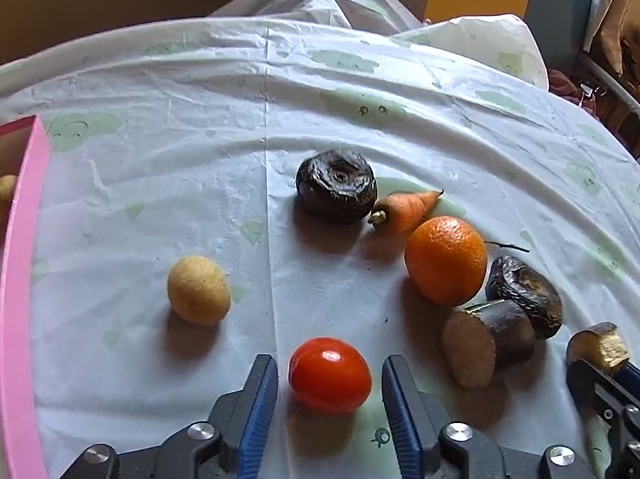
Which is physically smaller: the orange located at x=444, y=253, or the small tan fruit located at x=197, y=285?
Answer: small tan fruit
Take the tomato located at x=328, y=376 as the reference point: in the frame, is the orange located at x=444, y=253 up or down from it?
Answer: up
Ignoring left and right, is the small tan fruit located at x=197, y=285 up or down from the tomato located at x=328, y=376 in the picture?
Answer: up
